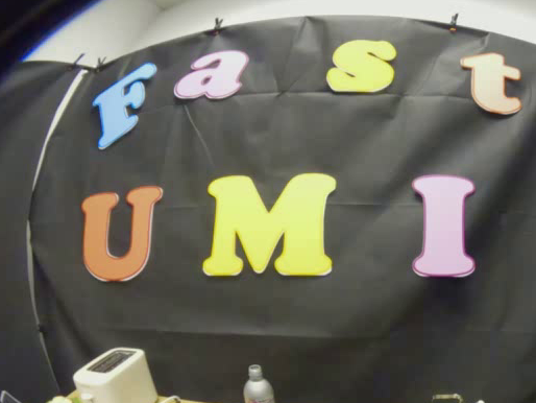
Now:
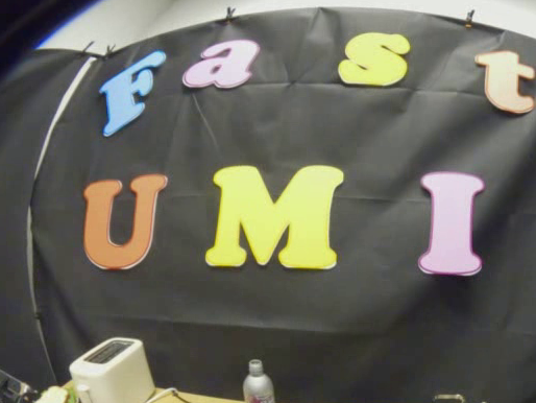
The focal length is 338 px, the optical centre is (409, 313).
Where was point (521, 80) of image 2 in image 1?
[507, 82]
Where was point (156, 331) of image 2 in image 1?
[157, 341]
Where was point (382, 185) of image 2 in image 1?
[374, 190]
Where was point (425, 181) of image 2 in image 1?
[417, 184]
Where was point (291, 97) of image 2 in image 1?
[281, 106]
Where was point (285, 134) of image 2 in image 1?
[277, 143]
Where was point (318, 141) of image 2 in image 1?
[310, 149]
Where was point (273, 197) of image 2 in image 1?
[267, 206]
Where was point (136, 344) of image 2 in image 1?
[137, 353]
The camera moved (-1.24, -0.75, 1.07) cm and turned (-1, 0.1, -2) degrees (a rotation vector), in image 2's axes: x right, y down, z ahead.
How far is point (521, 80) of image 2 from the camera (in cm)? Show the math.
In image 1: (507, 82)
Lens distortion: too large to triangulate
Estimated depth ≈ 77.0 cm
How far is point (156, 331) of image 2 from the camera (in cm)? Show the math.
In image 1: (157, 341)
Lens distortion: too large to triangulate
Estimated depth ≈ 79.2 cm
